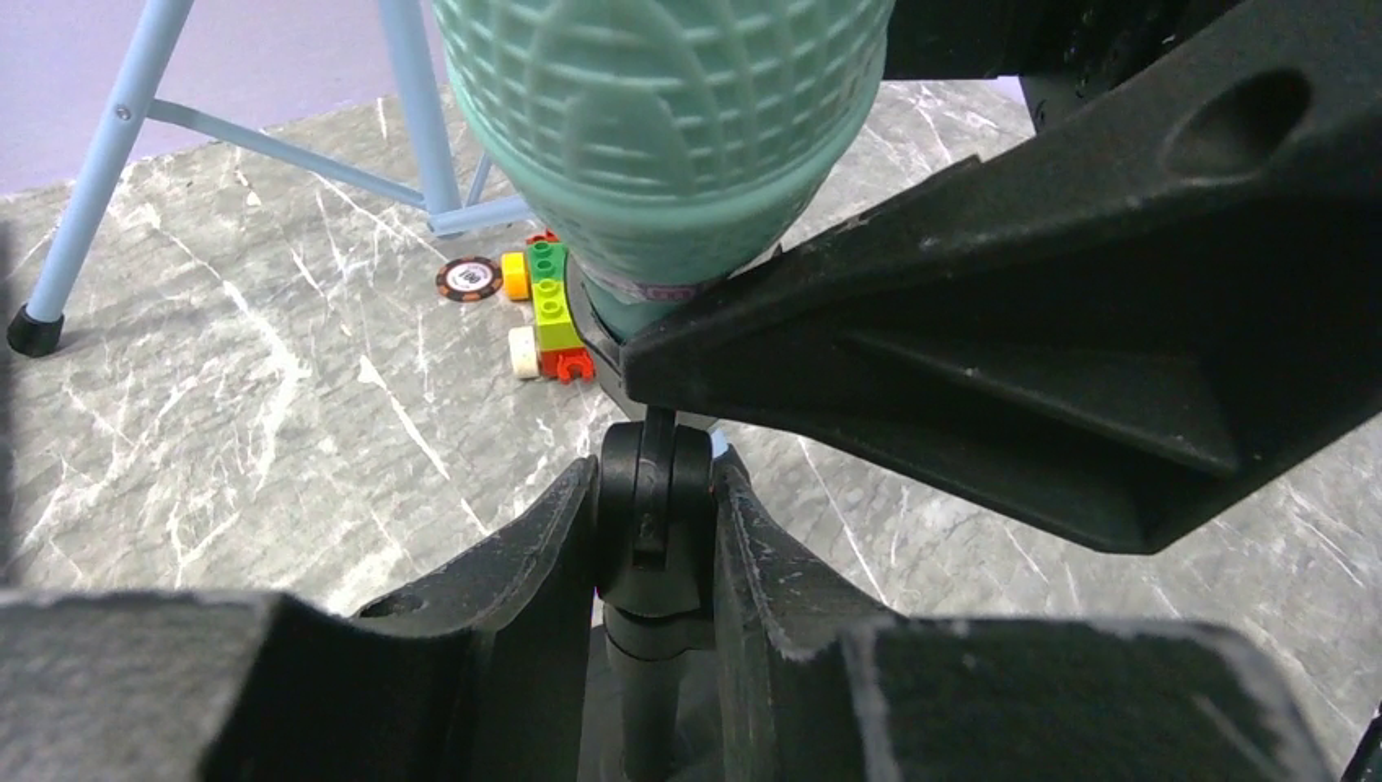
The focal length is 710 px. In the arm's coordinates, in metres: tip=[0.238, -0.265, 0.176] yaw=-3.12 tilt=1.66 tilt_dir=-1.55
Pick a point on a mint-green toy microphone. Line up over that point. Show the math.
Mint-green toy microphone: at (664, 113)
Where the gripper would land: (660, 478)
Gap right in the picture: about -0.003 m
Gap up in the picture: about -0.030 m, ignoring height (the point only appears above the landing spot because of the viewpoint)
Picture right, in the arm's axes = (cos(yaw), sin(yaw)) = (cos(-3.12), sin(-3.12)) = (-1.000, -0.022)
Picture up, in the arm's axes = (-sin(yaw), cos(yaw)) = (0.022, -1.000)
Move = gap right * picture right + gap up * picture up = -0.003 * (-1.000, -0.022) + (-0.030) * (0.022, -1.000) = (0.002, 0.030) m
New position = tip + move = (0.238, -0.265) + (0.002, 0.030) = (0.240, -0.235) m
Length of the move = sqrt(0.002^2 + 0.030^2) = 0.030 m
Lined up before moving (within 0.02 m)? 0.030 >= 0.02, so no
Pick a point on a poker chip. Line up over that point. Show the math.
Poker chip: at (468, 277)
Where the gripper would land: (660, 478)
Gap right in the picture: about -0.118 m
Gap up in the picture: about 0.258 m
Picture right, in the arm's axes = (cos(yaw), sin(yaw)) = (cos(-3.12), sin(-3.12)) = (-1.000, -0.022)
Picture up, in the arm's axes = (-sin(yaw), cos(yaw)) = (0.022, -1.000)
Move = gap right * picture right + gap up * picture up = -0.118 * (-1.000, -0.022) + 0.258 * (0.022, -1.000) = (0.124, -0.255) m
New position = tip + move = (0.238, -0.265) + (0.124, -0.255) = (0.362, -0.520) m
Length of the move = sqrt(0.124^2 + (-0.255)^2) = 0.284 m
Lined up before moving (within 0.02 m)? 0.284 >= 0.02, so no
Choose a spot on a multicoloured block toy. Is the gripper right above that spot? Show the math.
Multicoloured block toy: at (550, 354)
Where the gripper would land: (660, 478)
Gap right in the picture: about -0.055 m
Gap up in the picture: about 0.173 m
Picture right, in the arm's axes = (cos(yaw), sin(yaw)) = (cos(-3.12), sin(-3.12)) = (-1.000, -0.022)
Picture up, in the arm's axes = (-sin(yaw), cos(yaw)) = (0.022, -1.000)
Move = gap right * picture right + gap up * picture up = -0.055 * (-1.000, -0.022) + 0.173 * (0.022, -1.000) = (0.059, -0.172) m
New position = tip + move = (0.238, -0.265) + (0.059, -0.172) = (0.297, -0.437) m
Length of the move = sqrt(0.059^2 + (-0.172)^2) = 0.182 m
Lined up (within 0.02 m)? 0.182 >= 0.02, so no
